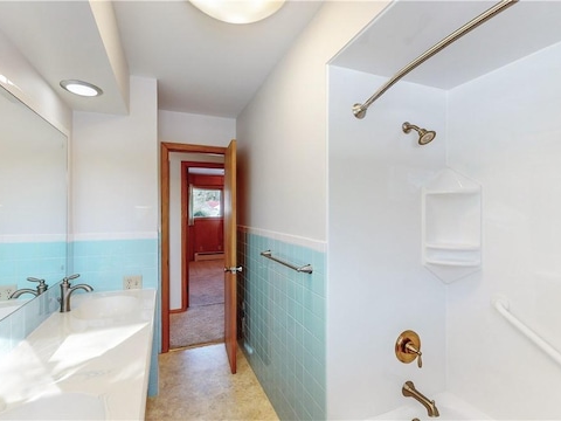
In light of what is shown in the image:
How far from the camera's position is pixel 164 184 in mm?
2544

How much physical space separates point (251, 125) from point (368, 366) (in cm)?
194

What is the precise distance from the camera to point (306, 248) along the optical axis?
4.62 feet

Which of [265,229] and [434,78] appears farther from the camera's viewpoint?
[265,229]

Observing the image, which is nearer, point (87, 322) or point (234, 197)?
point (87, 322)

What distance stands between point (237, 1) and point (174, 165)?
3041 mm

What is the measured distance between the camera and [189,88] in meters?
2.15

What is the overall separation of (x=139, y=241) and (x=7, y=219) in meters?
0.88

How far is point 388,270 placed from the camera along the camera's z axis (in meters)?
1.38

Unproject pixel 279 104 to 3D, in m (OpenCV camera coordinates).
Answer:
(-0.01, -0.69, 1.77)

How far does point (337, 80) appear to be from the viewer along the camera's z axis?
126 cm

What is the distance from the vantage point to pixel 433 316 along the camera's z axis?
1513 millimetres

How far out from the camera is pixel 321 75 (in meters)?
1.29

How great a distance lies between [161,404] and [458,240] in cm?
221

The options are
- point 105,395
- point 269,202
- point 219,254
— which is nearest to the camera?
point 105,395

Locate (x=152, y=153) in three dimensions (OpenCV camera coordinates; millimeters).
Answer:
(-967, -428, 2029)

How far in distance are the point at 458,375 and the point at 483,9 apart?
5.57 ft

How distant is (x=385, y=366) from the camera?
4.52 feet

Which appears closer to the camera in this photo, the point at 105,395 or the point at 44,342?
the point at 105,395

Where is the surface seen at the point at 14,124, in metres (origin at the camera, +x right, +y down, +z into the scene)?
(-1.17, -0.38, 1.17)

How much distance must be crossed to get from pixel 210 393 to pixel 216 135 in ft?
7.53

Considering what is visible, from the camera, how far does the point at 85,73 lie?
4.45ft

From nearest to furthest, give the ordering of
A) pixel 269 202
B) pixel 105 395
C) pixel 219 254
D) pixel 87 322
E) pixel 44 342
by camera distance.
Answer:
pixel 105 395 → pixel 44 342 → pixel 87 322 → pixel 269 202 → pixel 219 254
